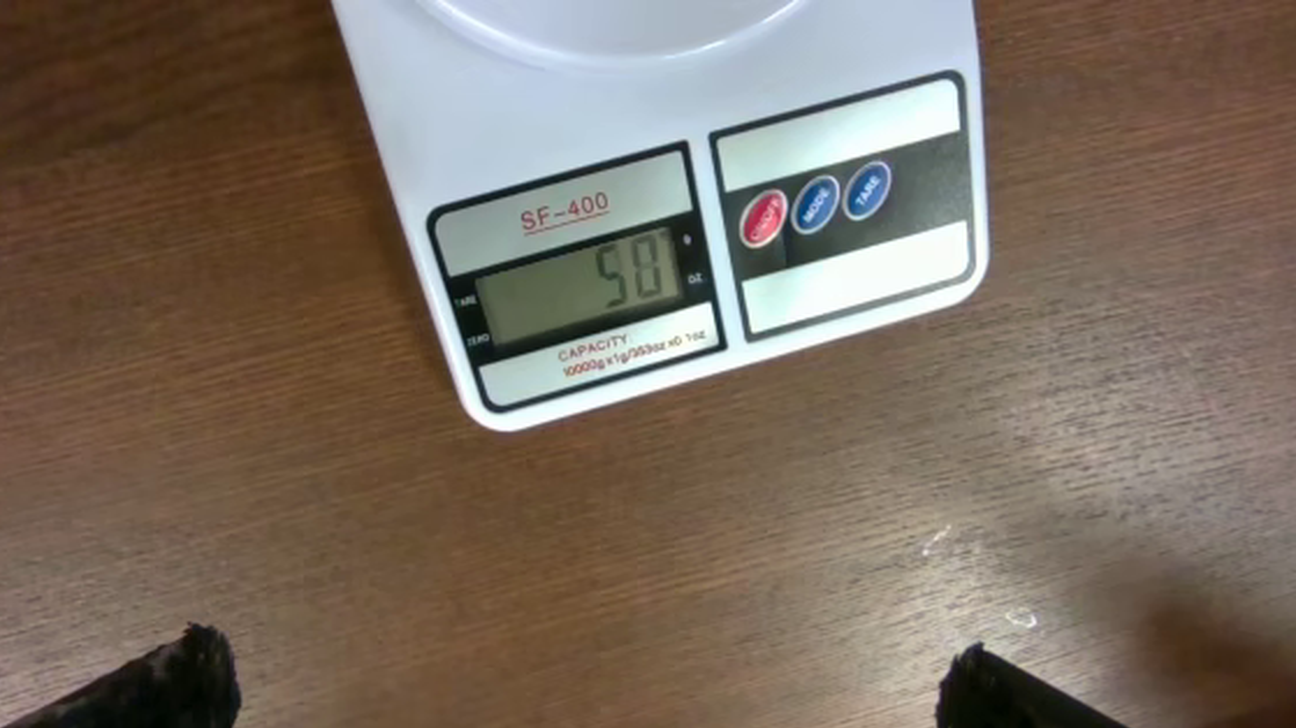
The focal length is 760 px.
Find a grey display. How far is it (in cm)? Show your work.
Pixel: (613, 277)
Endpoints: (486, 314), (676, 260)
Apparent size = √((676 - 486)² + (314 - 260)²) = 198 px
Actual size ≈ 5.1 cm
Distance = focal length · actual size / apparent size = 760 · 5.1 / 198 = 19.6 cm
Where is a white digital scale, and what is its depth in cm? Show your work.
Pixel: (685, 170)
Endpoints: (399, 215), (986, 215)
Apparent size = 986 - 399 = 587 px
Actual size ≈ 15.6 cm
Distance = focal length · actual size / apparent size = 760 · 15.6 / 587 = 20.2 cm
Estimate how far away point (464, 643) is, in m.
0.235
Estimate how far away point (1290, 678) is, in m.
0.271
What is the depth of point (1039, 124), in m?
0.218
